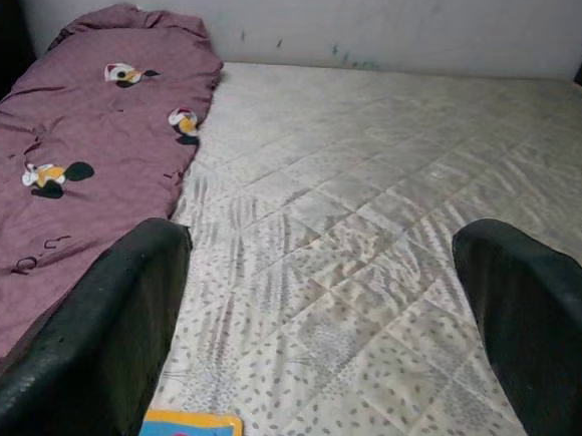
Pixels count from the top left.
Question: How much distance separates the camera from pixel x=250, y=227?
[A] 104 cm [B] 69 cm [C] 45 cm
Answer: B

Question: Identify whichever of pixel x=306, y=375 and pixel x=456, y=150 lies farther from the camera.
[A] pixel x=456, y=150 [B] pixel x=306, y=375
Answer: A

Question: Between pixel x=454, y=357 and pixel x=135, y=9, which is nearer the lens?
[A] pixel x=454, y=357 [B] pixel x=135, y=9
Answer: A

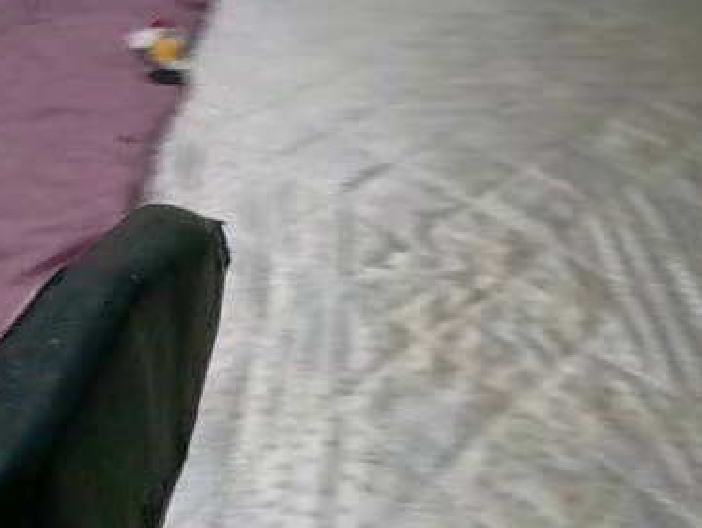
Question: How much distance separates the camera from pixel x=288, y=436?
[A] 56 cm [B] 30 cm [C] 16 cm [D] 105 cm
Answer: A

Question: Identify whichever of pixel x=77, y=411 and pixel x=85, y=189 lies farther from the camera.
[A] pixel x=77, y=411 [B] pixel x=85, y=189
Answer: B

Question: Between pixel x=453, y=83 and pixel x=662, y=356, which is nearer the lens?
[A] pixel x=662, y=356 [B] pixel x=453, y=83
Answer: A

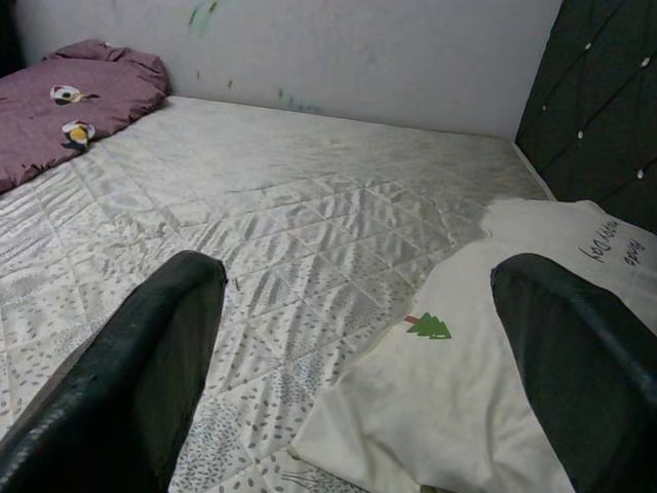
Question: How much distance separates the camera from pixel x=253, y=145?
[A] 235 cm [B] 120 cm
Answer: B

Question: Identify whichever of pixel x=313, y=279 and pixel x=550, y=96 lies farther from the camera.
[A] pixel x=550, y=96 [B] pixel x=313, y=279
Answer: A

Question: Between pixel x=503, y=435 and pixel x=39, y=279, which is nearer the lens?
[A] pixel x=39, y=279 [B] pixel x=503, y=435
Answer: B

